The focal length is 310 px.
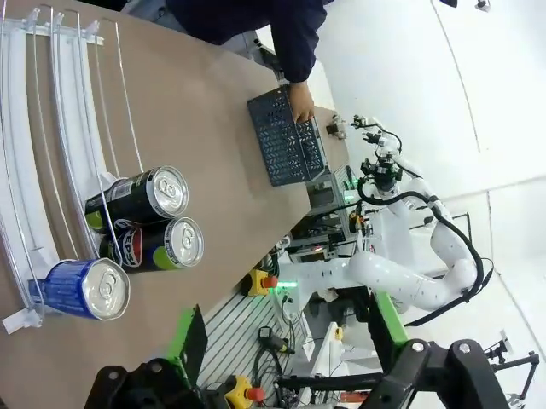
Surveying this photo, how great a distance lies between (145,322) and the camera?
0.419m

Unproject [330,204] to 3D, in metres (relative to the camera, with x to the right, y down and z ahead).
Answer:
(0.512, -0.050, 2.755)

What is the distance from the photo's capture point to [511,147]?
10.224ft

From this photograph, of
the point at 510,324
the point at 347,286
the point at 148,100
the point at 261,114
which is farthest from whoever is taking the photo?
the point at 510,324

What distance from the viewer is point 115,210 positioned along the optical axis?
1.053 feet

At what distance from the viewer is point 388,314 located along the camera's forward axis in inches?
4.85

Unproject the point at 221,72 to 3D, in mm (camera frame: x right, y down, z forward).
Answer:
(-140, -367, 768)

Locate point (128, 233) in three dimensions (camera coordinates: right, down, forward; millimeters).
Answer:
(-172, 28, 339)

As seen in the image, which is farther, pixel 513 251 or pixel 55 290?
pixel 513 251

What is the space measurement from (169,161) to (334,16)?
13.867ft

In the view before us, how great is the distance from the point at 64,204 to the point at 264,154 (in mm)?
655

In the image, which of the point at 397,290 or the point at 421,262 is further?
the point at 421,262

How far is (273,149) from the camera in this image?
90.2 cm

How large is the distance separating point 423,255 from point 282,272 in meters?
3.219

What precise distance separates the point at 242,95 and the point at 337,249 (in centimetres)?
253.7

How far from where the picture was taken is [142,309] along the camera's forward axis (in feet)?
1.375

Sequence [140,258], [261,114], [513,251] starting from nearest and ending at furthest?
1. [140,258]
2. [261,114]
3. [513,251]

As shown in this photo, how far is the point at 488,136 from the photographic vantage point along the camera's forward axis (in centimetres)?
323.6

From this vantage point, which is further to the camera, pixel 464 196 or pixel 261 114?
pixel 464 196

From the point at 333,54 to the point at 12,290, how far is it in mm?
4364

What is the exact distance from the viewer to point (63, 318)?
0.298 meters

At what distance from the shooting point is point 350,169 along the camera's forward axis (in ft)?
10.746

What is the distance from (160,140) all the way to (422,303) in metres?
0.893
